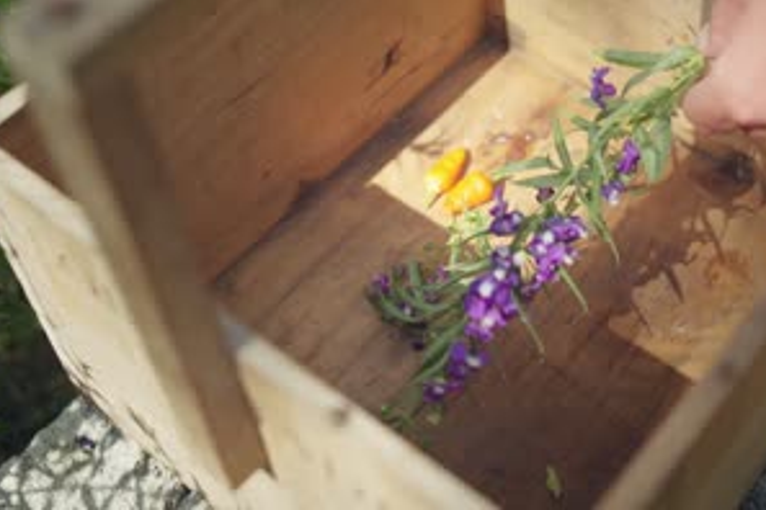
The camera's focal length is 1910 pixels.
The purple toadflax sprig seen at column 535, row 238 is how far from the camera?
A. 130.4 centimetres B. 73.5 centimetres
B.
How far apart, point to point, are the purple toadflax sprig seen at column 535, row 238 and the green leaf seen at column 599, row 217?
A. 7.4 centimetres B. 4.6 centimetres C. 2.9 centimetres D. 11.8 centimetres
C.
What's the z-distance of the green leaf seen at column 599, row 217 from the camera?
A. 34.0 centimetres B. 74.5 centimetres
B.
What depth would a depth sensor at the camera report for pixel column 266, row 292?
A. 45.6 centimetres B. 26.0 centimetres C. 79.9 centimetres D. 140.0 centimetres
C.
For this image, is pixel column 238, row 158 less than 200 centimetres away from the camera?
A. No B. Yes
B.
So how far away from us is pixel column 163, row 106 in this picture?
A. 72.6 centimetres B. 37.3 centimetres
A.
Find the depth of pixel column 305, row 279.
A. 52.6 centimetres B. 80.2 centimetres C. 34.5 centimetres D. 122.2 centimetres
B.
